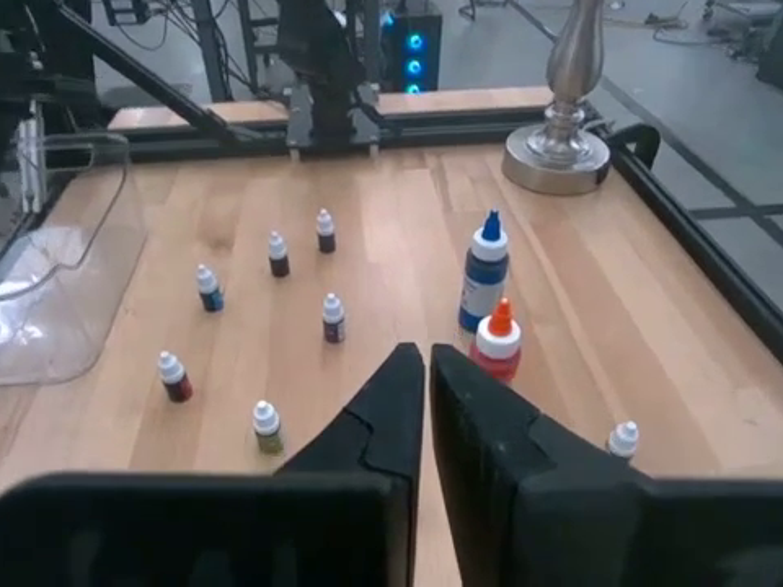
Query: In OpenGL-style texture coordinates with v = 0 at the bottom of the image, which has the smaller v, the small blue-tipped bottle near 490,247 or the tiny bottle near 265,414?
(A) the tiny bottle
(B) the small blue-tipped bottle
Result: A
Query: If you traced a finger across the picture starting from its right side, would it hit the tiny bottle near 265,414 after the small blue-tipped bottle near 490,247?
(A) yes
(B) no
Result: A
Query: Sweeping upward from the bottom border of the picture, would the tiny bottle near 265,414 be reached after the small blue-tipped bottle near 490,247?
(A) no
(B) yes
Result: A
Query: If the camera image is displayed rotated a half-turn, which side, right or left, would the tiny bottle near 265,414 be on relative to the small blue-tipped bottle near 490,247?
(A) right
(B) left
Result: A
